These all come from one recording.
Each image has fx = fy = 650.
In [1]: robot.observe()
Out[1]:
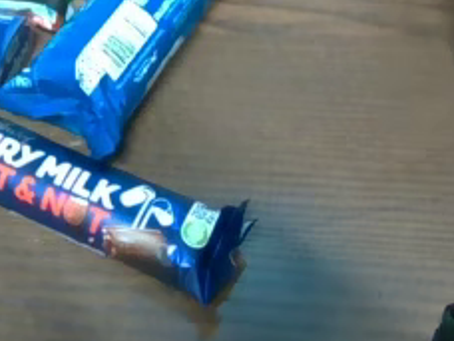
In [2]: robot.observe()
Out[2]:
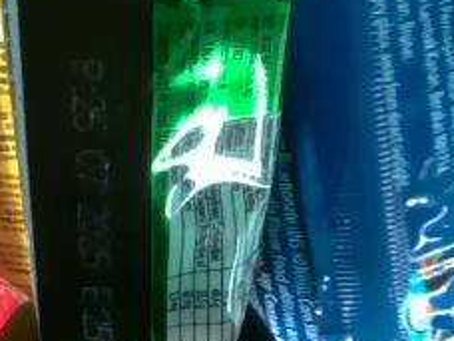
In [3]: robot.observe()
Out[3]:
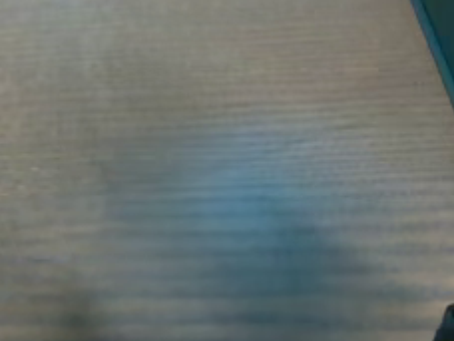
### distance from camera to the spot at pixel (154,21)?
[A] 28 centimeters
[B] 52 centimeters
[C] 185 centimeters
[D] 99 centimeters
A

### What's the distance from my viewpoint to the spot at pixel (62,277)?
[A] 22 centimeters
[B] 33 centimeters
A

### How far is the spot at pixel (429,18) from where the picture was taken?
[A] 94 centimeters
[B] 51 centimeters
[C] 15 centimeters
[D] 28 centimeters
D

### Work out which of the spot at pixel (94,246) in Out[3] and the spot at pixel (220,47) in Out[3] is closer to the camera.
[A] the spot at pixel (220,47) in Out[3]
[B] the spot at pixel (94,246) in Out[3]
B

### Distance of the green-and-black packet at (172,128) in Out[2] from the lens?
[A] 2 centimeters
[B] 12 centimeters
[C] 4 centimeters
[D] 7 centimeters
D

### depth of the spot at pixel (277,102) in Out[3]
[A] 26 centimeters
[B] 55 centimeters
A

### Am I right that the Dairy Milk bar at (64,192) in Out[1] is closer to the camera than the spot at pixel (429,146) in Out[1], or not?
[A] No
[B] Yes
B

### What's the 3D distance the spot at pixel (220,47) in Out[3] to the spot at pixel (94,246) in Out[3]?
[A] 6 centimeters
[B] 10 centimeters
B

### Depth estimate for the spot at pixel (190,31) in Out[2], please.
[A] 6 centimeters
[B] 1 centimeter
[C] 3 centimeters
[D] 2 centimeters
A

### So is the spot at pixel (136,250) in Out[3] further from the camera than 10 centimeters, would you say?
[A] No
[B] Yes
B

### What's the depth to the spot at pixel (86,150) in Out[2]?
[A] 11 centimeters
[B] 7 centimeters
B

